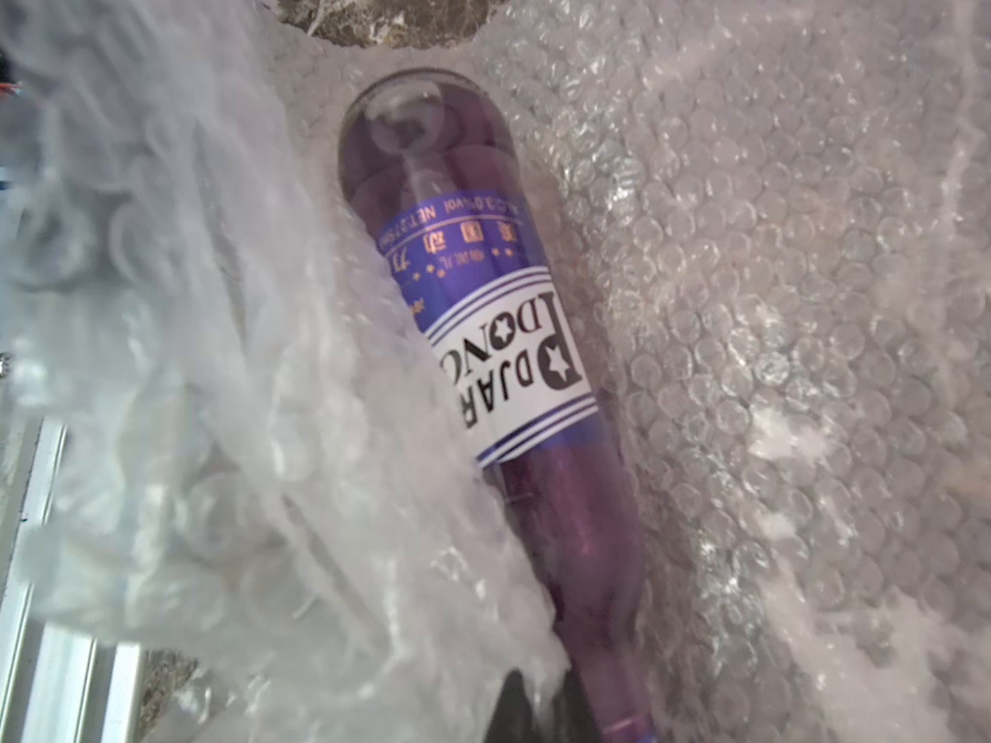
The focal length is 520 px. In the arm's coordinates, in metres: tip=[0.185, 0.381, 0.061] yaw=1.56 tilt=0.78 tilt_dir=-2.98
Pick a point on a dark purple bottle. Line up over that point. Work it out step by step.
Dark purple bottle: at (428, 165)
Going straight down, the gripper lands at: (543, 700)
Gap right in the picture: about -0.031 m
Gap up in the picture: about 0.115 m
Picture right, in the arm's axes = (cos(yaw), sin(yaw)) = (cos(1.56), sin(1.56)) = (0.011, 1.000)
Picture up, in the arm's axes = (-sin(yaw), cos(yaw)) = (-1.000, 0.011)
Move = gap right * picture right + gap up * picture up = -0.031 * (0.011, 1.000) + 0.115 * (-1.000, 0.011) = (-0.115, -0.030) m
Target = tip + move = (0.185, 0.381) + (-0.115, -0.030) = (0.070, 0.351) m
Distance to move = sqrt((-0.115)^2 + (-0.030)^2) = 0.119 m
Lined up before moving (within 0.02 m)? 0.119 >= 0.02, so no
